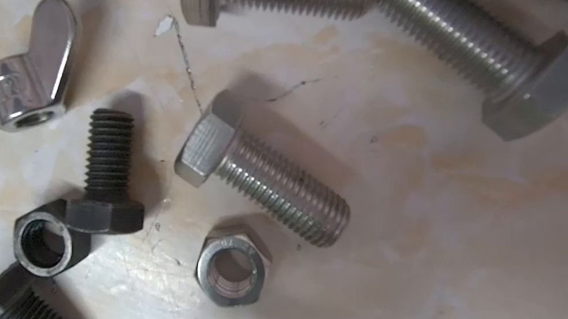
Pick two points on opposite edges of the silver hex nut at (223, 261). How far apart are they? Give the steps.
True size ≈ 2.1 cm
Edges: (199, 253), (266, 276)
Size in pixels = √((266 - 199)² + (276 - 253)²) = 71 px
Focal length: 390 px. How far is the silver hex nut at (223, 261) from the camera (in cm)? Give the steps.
Depth = focal length · true size / size in pixels = 390 · 2.1 / 71 = 11.5 cm
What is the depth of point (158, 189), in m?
0.129
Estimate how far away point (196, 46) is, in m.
0.121
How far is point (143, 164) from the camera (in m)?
0.128
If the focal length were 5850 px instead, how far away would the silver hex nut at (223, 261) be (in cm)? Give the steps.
Depth = focal length · true size / size in pixels = 5850 · 2.1 / 71 = 173.0 cm
